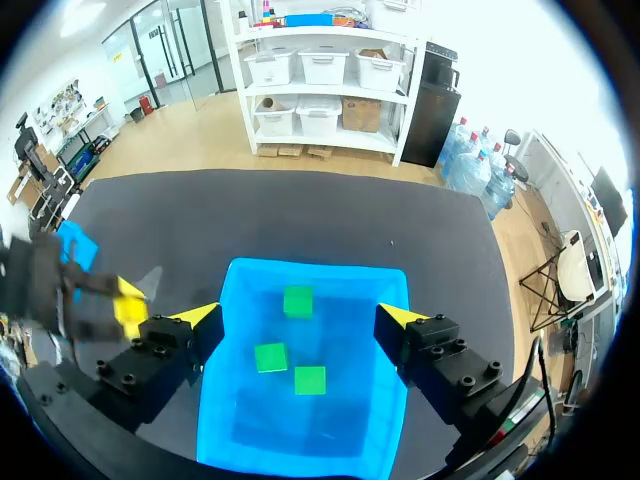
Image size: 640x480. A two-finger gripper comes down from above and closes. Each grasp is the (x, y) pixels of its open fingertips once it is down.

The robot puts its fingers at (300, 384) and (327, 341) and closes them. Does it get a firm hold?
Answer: No

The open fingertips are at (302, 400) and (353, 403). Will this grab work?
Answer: No

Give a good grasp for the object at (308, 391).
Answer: [[290, 391], [331, 363]]

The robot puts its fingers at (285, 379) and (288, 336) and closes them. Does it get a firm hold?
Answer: No

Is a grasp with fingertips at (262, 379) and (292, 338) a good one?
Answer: Yes

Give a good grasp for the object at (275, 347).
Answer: [[268, 326], [279, 389]]

